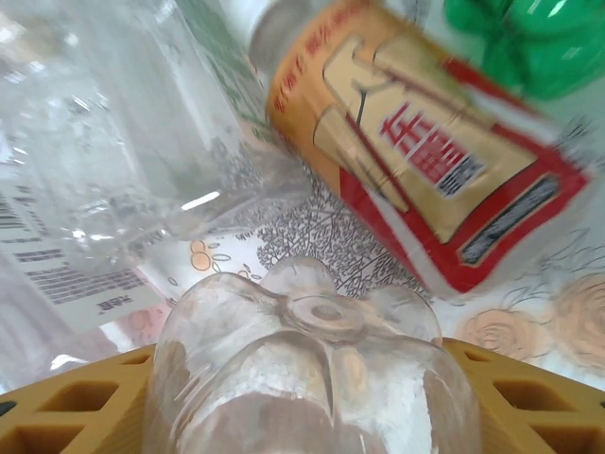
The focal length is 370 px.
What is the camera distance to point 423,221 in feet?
0.344

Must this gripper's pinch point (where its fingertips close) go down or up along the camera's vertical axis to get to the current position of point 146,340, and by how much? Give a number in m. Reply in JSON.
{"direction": "down", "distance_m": 0.028}

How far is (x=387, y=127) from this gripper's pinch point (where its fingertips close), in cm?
6.7

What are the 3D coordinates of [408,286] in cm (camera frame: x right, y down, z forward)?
(4.6, 2.6, 16.2)

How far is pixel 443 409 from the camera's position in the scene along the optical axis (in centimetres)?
5.6

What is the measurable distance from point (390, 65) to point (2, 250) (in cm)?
16.1

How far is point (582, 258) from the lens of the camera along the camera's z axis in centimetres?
14.3

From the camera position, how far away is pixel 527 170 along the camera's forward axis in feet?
0.314

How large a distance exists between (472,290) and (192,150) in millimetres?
99

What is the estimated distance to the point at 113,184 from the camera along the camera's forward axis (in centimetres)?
13.7

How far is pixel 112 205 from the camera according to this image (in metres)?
0.137

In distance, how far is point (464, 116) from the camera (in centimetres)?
10.0

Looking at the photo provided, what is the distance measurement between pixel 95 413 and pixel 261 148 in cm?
8.6

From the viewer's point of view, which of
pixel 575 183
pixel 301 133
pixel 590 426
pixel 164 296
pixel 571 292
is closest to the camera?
pixel 590 426

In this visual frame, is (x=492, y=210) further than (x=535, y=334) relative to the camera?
No

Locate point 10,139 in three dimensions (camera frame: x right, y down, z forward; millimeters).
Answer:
(-114, -34, 144)

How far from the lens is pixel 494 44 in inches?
4.79

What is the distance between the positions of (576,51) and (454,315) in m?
0.103

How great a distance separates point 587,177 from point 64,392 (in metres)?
0.130

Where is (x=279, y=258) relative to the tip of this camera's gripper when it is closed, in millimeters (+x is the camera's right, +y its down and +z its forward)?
(-12, -19, 84)

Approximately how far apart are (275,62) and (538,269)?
12.8cm

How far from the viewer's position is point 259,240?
0.591 ft

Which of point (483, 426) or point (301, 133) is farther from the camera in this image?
point (301, 133)

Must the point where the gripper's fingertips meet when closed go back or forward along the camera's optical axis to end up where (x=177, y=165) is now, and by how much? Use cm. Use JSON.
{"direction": "forward", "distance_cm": 3.5}

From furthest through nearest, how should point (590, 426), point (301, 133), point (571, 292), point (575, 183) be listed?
point (571, 292), point (301, 133), point (575, 183), point (590, 426)

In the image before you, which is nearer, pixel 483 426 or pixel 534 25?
pixel 483 426

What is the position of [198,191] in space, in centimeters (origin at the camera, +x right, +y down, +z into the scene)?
(-3.6, -1.2, 12.8)
